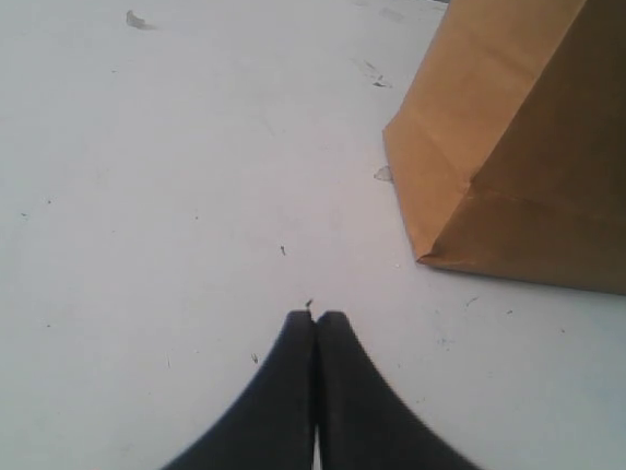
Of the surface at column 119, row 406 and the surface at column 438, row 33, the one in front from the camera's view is the surface at column 119, row 406.
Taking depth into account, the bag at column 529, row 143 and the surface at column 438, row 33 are 12.7 cm apart.
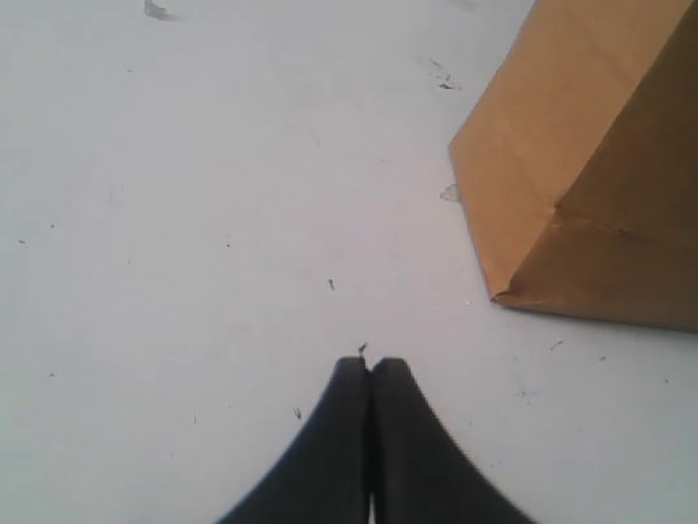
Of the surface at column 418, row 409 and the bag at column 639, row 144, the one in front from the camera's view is the surface at column 418, row 409.
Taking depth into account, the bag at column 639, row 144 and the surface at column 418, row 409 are 21.6 cm apart.
